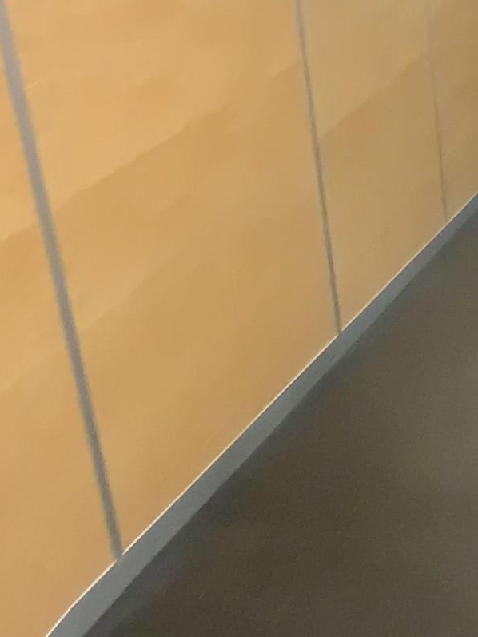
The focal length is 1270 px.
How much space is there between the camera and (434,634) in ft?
7.88

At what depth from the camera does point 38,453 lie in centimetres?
245

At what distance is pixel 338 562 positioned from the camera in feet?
8.97

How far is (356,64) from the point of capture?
4382 millimetres

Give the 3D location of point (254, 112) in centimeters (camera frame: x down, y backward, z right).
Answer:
(-56, -350, 4)

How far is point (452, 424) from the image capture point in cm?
342

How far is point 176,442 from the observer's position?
303 centimetres

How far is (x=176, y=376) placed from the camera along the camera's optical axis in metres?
3.03

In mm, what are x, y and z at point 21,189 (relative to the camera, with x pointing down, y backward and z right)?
(-238, -2395, -405)

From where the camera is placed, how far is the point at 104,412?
8.85 feet

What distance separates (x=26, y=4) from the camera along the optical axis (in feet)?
7.92

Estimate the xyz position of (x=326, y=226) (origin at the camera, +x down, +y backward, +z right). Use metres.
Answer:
(-0.30, -4.09, 0.28)
